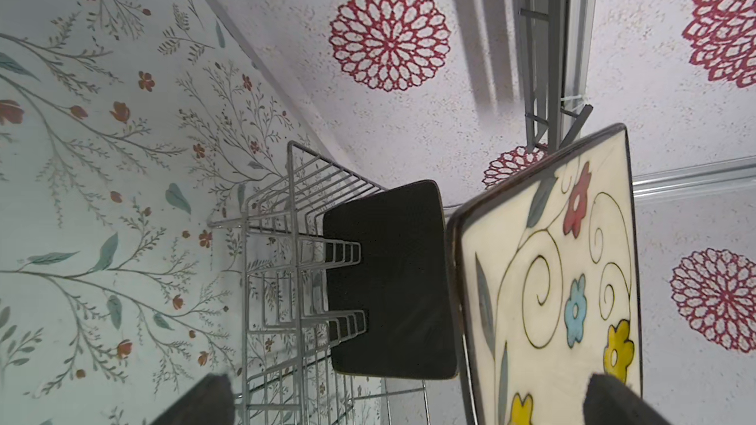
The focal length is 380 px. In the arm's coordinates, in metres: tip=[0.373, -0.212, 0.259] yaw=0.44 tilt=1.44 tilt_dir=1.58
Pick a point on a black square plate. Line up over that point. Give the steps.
Black square plate: pixel (392, 281)
Going straight down, the gripper lands: left of the image
Offset right in the image: about 0.323 m
Offset up in the image: about 0.177 m
Image right, in the arm's axes = (cos(yaw), sin(yaw)) = (cos(0.44), sin(0.44)) = (0.905, 0.426)
Image up, in the arm's axes = (-sin(yaw), cos(yaw)) = (-0.426, 0.905)
Move = offset right * image right + offset up * image up = 0.323 * (0.905, 0.426) + 0.177 * (-0.426, 0.905) = (0.217, 0.298) m
Goal = tip + move = (0.373, -0.212) + (0.217, 0.298) = (0.590, 0.086) m
Distance to move = sqrt(0.217^2 + 0.298^2) = 0.369 m
Lined up to begin with (within 0.02 m)? 0.369 >= 0.02, so no
